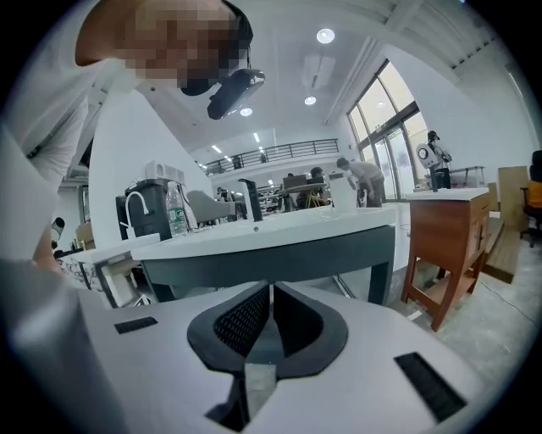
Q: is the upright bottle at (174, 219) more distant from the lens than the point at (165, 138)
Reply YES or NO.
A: NO
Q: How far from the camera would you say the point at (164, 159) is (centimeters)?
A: Around 219.9 centimeters.
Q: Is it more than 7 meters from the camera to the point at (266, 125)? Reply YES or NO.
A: NO
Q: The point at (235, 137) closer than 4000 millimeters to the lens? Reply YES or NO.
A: NO
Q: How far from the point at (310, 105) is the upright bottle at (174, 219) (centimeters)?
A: Straight line: 661.3 centimeters.
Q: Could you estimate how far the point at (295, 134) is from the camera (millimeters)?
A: I'd estimate 5457 millimeters.
